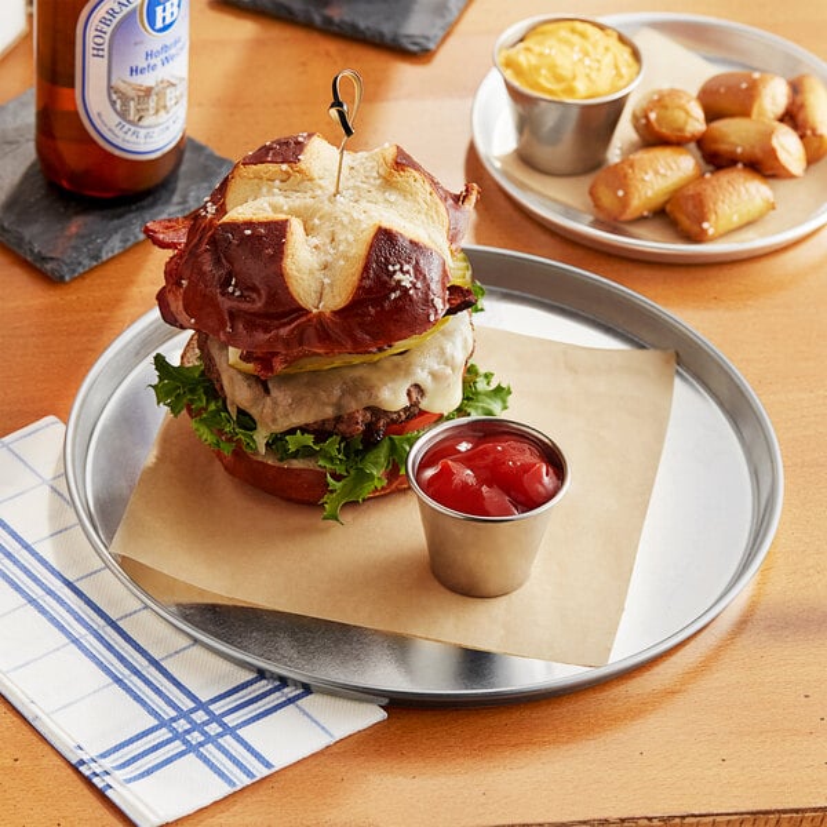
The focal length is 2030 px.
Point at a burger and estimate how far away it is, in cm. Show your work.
Position in the image: (321, 319)
Edge pixels: (324, 517), (327, 142)
Apparent size = √((327 - 324)² + (517 - 142)²) = 375 px
True size ≈ 14.4 cm
Distance from the camera = focal length × true size / apparent size = 2030 × 14.4 / 375 = 78.0 cm
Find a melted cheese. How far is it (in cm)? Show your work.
Position in the image: (353, 382)
Edge pixels: (229, 404), (466, 360)
Apparent size = √((466 - 229)² + (404 - 360)²) = 241 px
True size ≈ 9.3 cm
Distance from the camera = focal length × true size / apparent size = 2030 × 9.3 / 241 = 78.3 cm
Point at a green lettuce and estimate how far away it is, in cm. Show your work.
Position in the image: (301, 444)
Edge pixels: (157, 403), (502, 411)
Apparent size = √((502 - 157)² + (411 - 403)²) = 345 px
True size ≈ 13.4 cm
Distance from the camera = focal length × true size / apparent size = 2030 × 13.4 / 345 = 78.8 cm
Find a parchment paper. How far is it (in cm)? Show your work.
Position in the image: (389, 527)
Edge pixels: (116, 552), (654, 477)
Apparent size = √((654 - 116)² + (552 - 477)²) = 543 px
True size ≈ 21.3 cm
Distance from the camera = focal length × true size / apparent size = 2030 × 21.3 / 543 = 79.6 cm
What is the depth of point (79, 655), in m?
0.734
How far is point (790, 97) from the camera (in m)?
1.041
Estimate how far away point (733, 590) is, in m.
0.762
